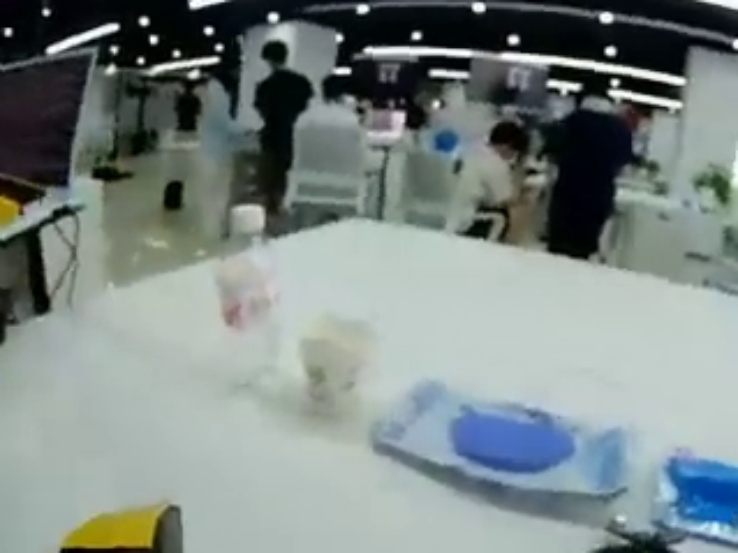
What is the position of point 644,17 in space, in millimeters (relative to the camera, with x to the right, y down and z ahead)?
(2807, -2869, 4134)

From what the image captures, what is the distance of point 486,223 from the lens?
2.703 metres

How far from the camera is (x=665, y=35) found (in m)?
4.386

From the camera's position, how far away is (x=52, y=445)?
350 millimetres

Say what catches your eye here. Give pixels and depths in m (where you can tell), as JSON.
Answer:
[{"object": "monitor", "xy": [24, 119]}, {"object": "blue disc", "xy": [503, 443], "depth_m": 0.382}]

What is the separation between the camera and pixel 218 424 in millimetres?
415

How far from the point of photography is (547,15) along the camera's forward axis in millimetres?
4744

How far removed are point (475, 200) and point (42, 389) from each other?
8.242ft

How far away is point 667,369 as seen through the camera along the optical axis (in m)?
0.554

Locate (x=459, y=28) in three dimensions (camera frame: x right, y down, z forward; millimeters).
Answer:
(992, -3049, 5407)

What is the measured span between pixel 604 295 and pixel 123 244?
378.4 cm

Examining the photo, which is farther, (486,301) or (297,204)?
(297,204)

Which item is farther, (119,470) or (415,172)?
(415,172)

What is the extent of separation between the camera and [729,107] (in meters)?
4.220

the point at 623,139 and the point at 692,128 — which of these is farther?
the point at 692,128

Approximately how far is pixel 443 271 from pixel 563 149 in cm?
201.3

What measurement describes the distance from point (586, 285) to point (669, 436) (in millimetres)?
522

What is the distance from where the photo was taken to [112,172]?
4967mm
